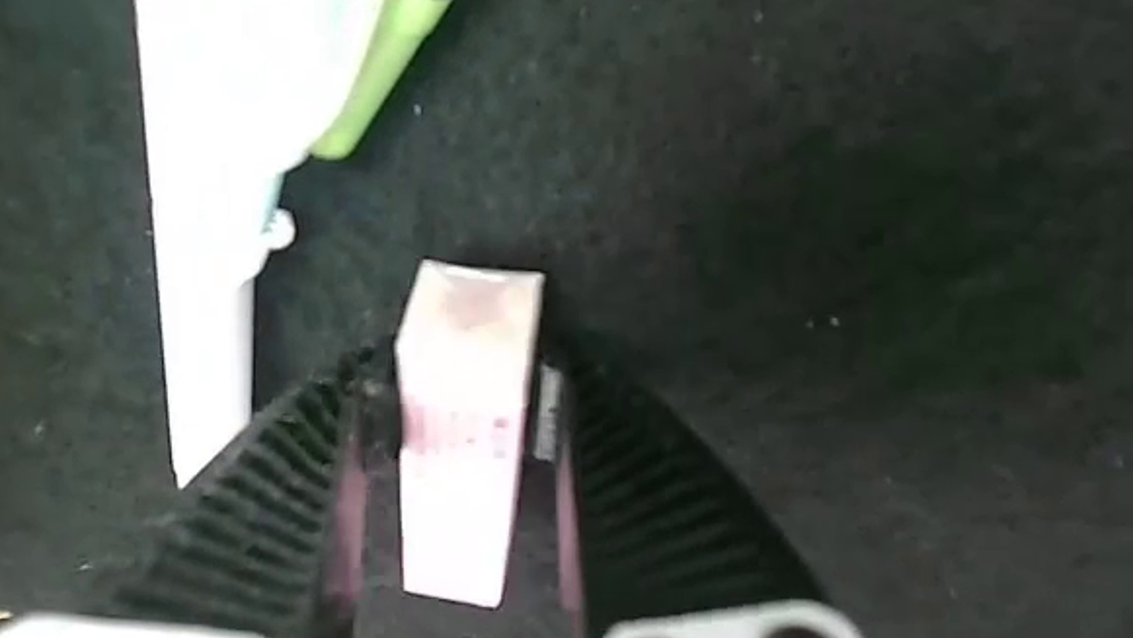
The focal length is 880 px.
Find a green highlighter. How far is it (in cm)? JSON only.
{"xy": [398, 63], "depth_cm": 10.0}
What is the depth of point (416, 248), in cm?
12.3
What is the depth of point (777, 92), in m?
0.100
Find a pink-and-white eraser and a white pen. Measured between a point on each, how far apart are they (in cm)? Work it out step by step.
Pink-and-white eraser: at (465, 432), depth ≈ 12.2 cm
White pen: at (199, 139), depth ≈ 10.6 cm
Offset in the image plane ≈ 5.0 cm
Depth offset = 12.2 - 10.6 = 1.6 cm
Total distance = sqrt(offset in the image plane^2 + depth offset^2) = sqrt(5.0^2 + 1.6^2) = 5.2 cm
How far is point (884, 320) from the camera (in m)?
0.117
